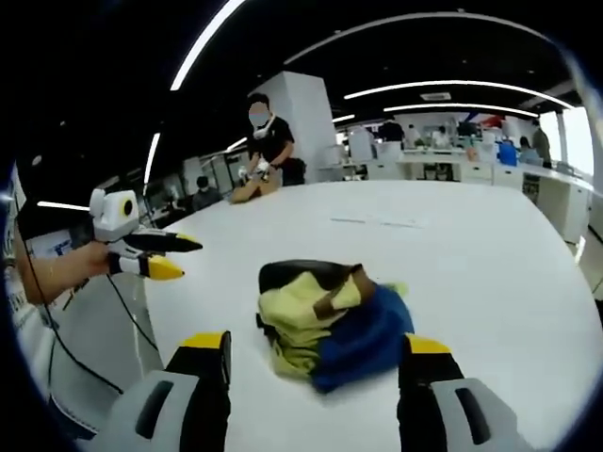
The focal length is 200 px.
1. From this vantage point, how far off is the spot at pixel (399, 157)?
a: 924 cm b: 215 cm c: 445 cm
b
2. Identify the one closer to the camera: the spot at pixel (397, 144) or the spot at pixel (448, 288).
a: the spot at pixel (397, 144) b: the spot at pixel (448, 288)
b
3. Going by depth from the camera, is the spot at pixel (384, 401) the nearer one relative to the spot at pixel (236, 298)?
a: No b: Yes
b
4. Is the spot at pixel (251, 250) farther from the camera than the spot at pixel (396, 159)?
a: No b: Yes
a
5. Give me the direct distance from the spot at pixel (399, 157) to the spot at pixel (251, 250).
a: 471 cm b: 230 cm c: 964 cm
b
